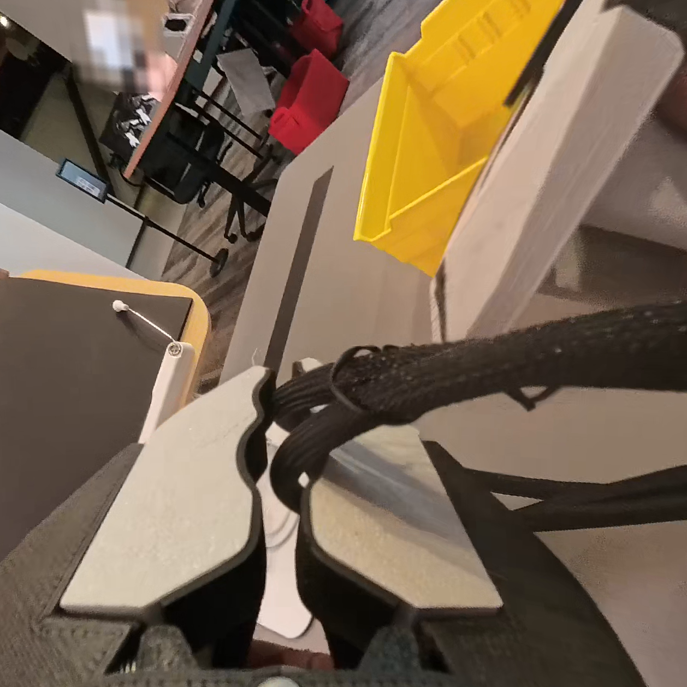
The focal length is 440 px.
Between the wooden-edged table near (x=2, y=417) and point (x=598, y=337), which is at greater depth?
The wooden-edged table near (x=2, y=417).
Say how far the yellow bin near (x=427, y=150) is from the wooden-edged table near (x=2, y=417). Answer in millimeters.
456 mm.
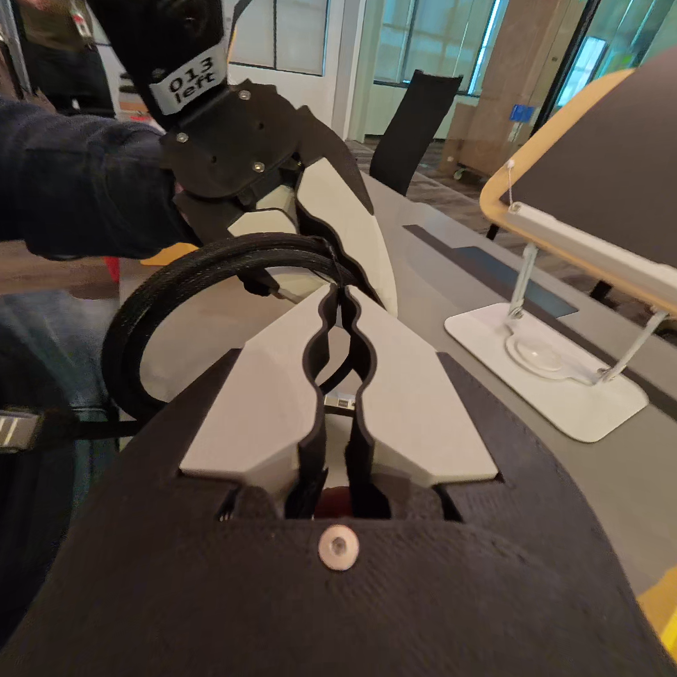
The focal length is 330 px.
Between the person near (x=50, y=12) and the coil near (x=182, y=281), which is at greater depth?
The person.
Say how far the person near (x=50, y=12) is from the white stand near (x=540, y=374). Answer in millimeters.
2537 mm.
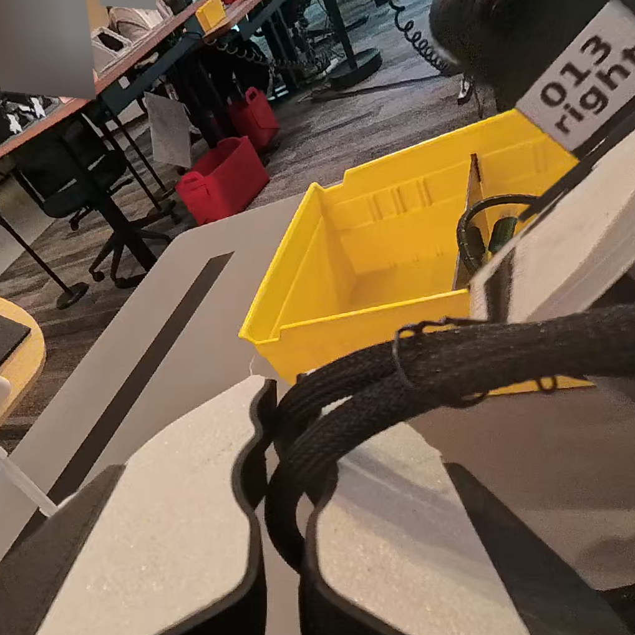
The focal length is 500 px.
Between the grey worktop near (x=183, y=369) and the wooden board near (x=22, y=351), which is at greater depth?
The grey worktop.
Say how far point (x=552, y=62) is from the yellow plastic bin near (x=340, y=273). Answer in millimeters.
316 mm.
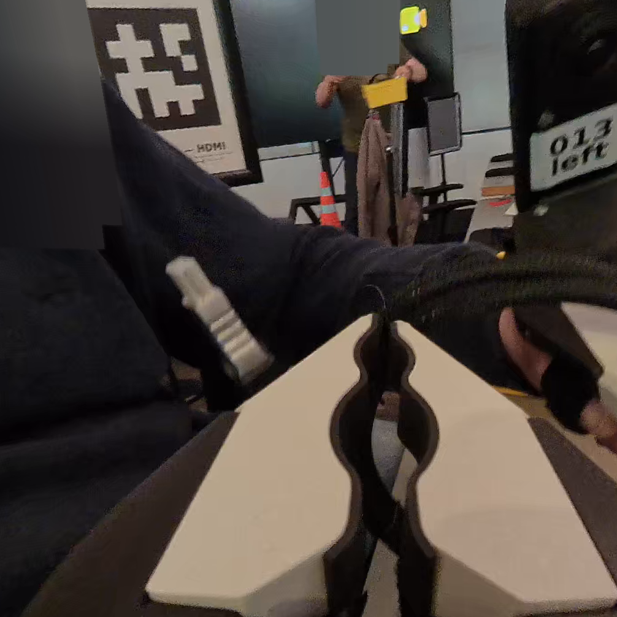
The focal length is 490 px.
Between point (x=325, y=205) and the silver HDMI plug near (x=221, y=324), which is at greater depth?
Point (x=325, y=205).
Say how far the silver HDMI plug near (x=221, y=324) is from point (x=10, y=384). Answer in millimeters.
156 mm.
